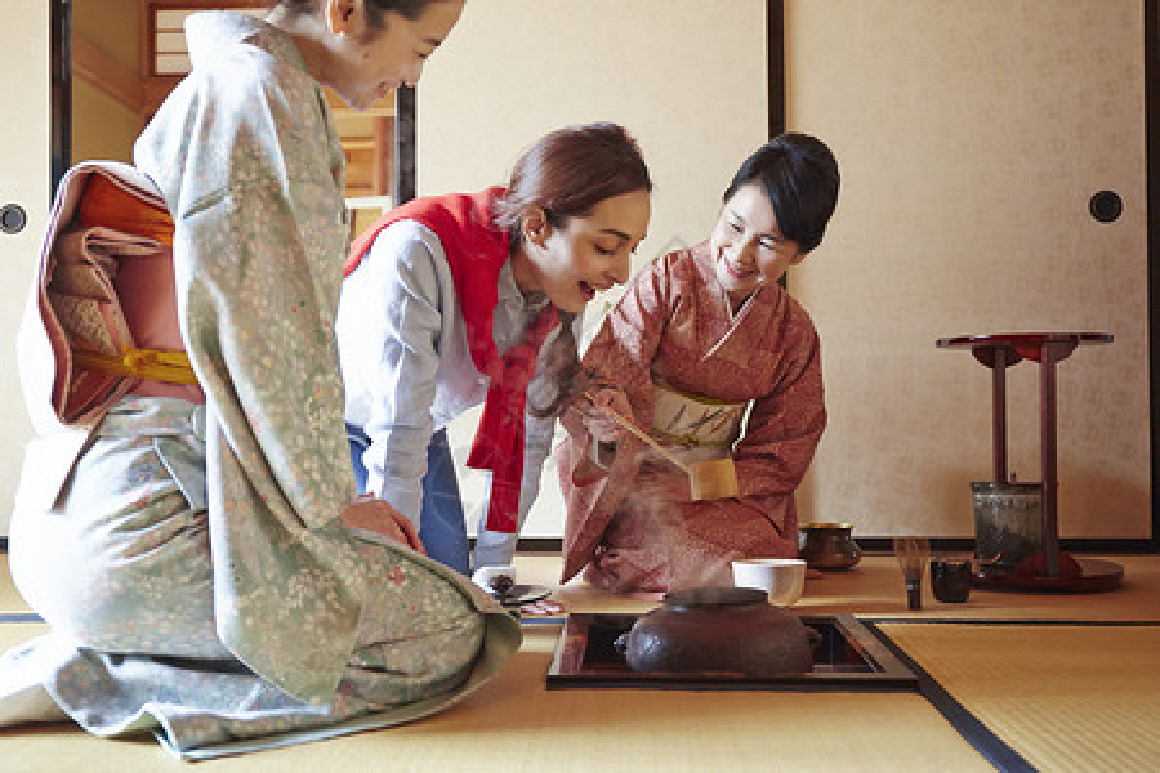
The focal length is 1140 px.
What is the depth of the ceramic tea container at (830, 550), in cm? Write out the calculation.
Endpoints: (798, 551), (861, 551)
Actual size ≈ 21.1 cm
Apparent size = 861 - 798 = 63 px
Distance = focal length × actual size / apparent size = 1140 × 21.1 / 63 = 381.8 cm
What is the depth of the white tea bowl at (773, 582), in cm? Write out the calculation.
Endpoints: (732, 582), (804, 582)
Actual size ≈ 17.9 cm
Apparent size = 804 - 732 = 72 px
Distance = focal length × actual size / apparent size = 1140 × 17.9 / 72 = 283.4 cm
